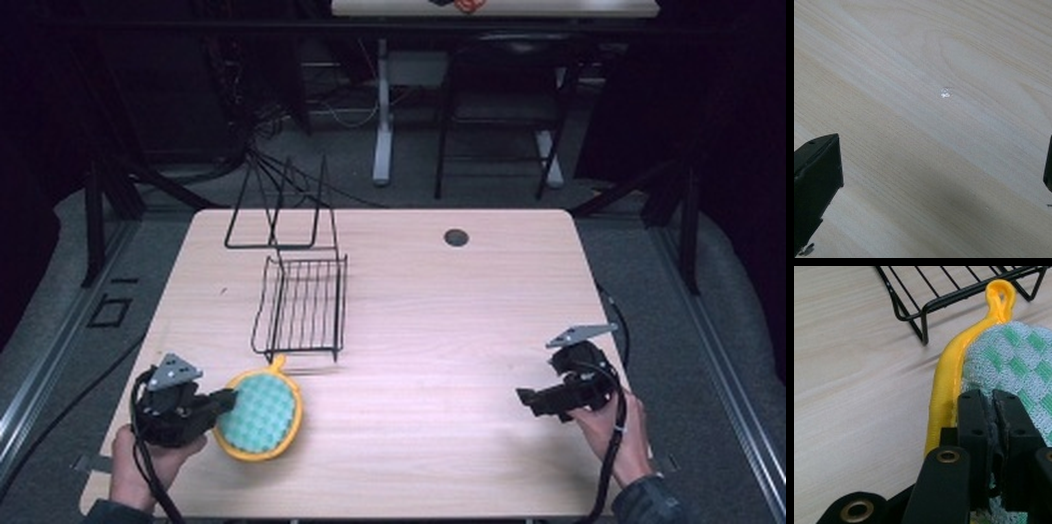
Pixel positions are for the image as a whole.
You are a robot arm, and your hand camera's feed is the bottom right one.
(1) Which of the pot holder near (1048, 393) and the spot at pixel (873, 301) is at the greater distance from the camera?
Solution: The spot at pixel (873, 301), I'd say.
(2) please estimate depth for the spot at pixel (942, 410)
Solution: It's about 127 mm away.
(3) How far away from the viewer does the spot at pixel (1001, 365) sit?
Solution: I'd estimate 142 mm.
